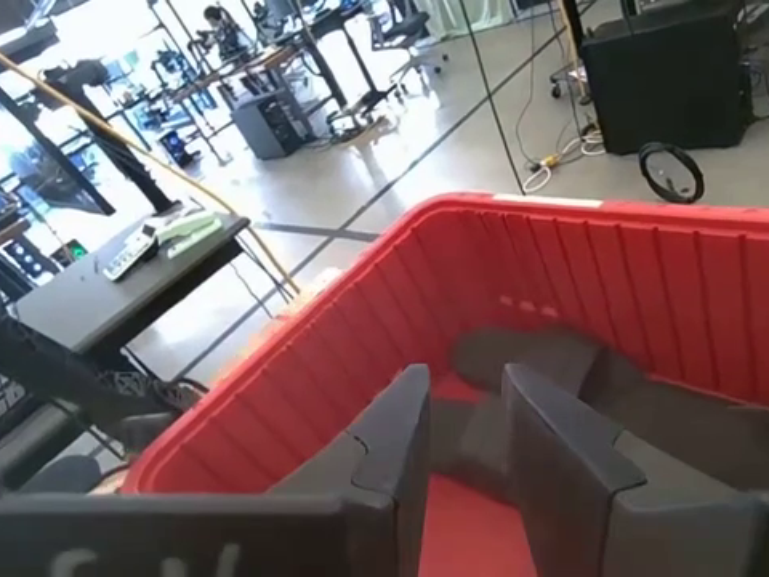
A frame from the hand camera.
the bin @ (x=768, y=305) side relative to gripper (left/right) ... Right.
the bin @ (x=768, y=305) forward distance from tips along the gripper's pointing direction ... 247mm.
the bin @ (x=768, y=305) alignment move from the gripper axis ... Right: 237mm and down: 83mm.
